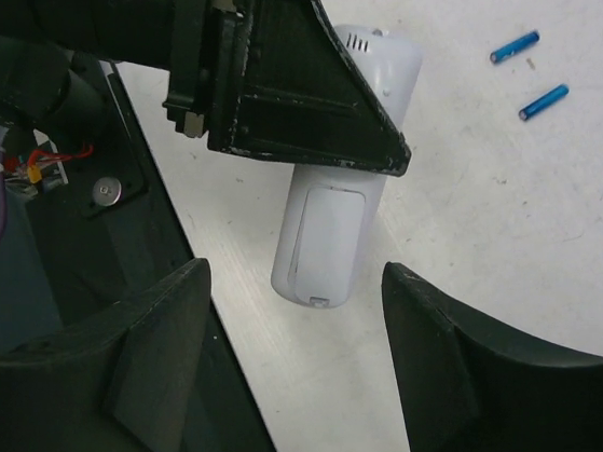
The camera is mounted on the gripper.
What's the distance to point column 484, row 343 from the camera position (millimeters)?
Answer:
Seen from the camera, point column 484, row 343 lies at a depth of 76 mm.
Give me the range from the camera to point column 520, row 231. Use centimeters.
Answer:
The range from the camera to point column 520, row 231 is 34.6 cm.
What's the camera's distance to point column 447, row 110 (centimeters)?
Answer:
The depth of point column 447, row 110 is 37.4 cm.
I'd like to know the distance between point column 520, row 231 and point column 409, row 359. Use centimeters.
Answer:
A string stretched from point column 520, row 231 to point column 409, row 359 would measure 27.9 cm.
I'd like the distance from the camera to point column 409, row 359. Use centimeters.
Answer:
The camera sees point column 409, row 359 at a depth of 11.3 cm.
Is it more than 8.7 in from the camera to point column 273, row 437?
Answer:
Yes
